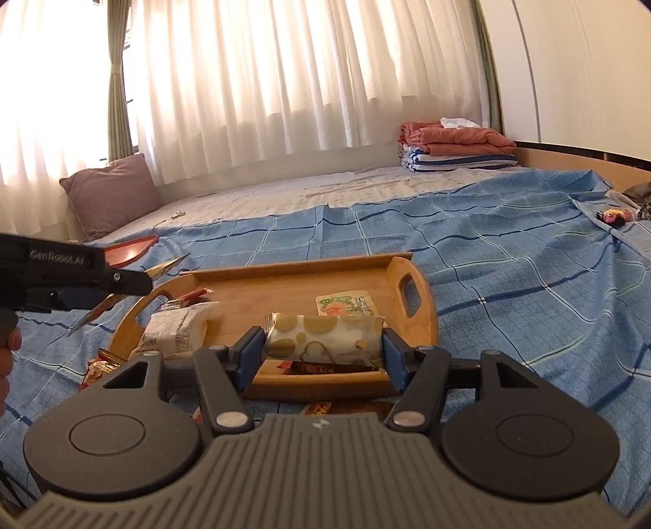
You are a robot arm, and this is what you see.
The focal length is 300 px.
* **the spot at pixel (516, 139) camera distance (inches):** 48.9
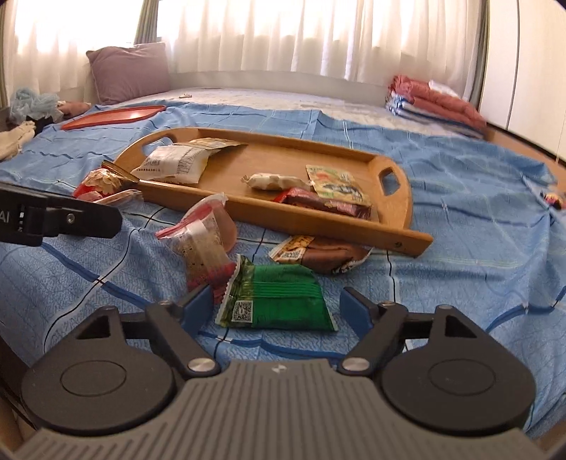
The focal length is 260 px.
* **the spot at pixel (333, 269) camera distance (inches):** 7.0
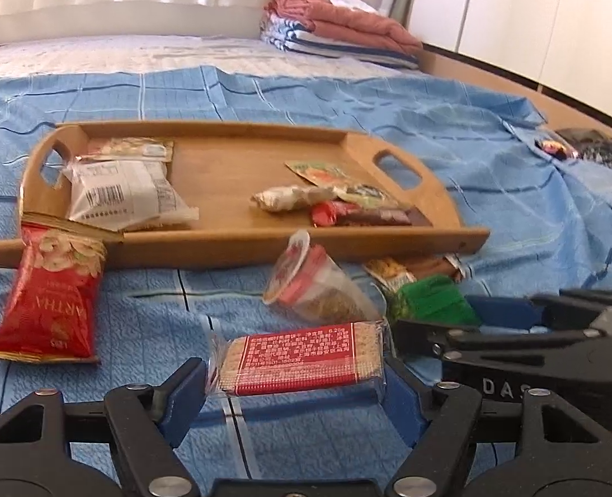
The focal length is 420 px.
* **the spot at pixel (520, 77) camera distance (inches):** 46.5
